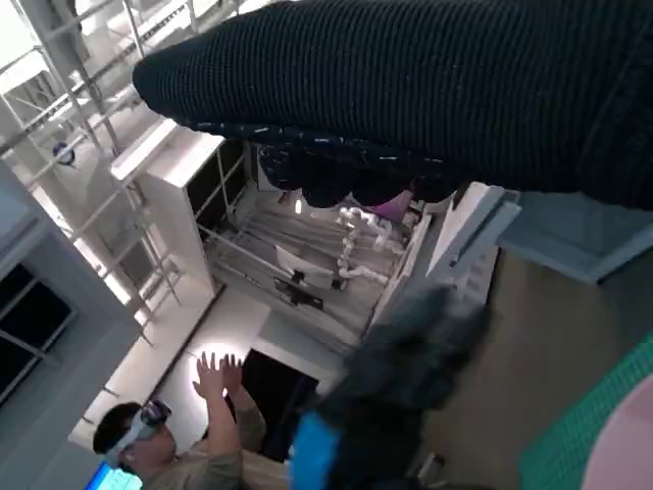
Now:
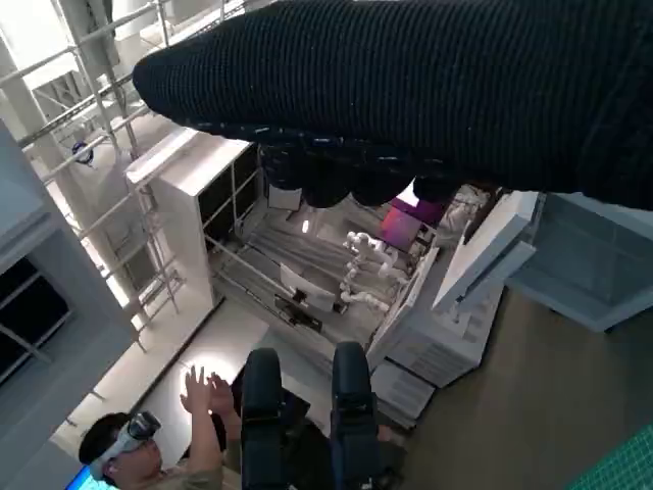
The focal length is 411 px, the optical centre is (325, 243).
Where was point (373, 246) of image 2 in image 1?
[367, 220]
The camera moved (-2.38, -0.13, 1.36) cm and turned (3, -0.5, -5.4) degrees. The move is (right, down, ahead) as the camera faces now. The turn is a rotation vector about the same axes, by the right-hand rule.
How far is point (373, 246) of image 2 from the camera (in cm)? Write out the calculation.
In image 1: (367, 220)
Lens distortion: small
Without the rotation = (367, 220) rotated by (-3, 0.5, 5.4) degrees = (372, 246)
Disparity in x = 372 - 373 = -1 px, too small to triangulate
Depth by eye ≈ 402.8 cm
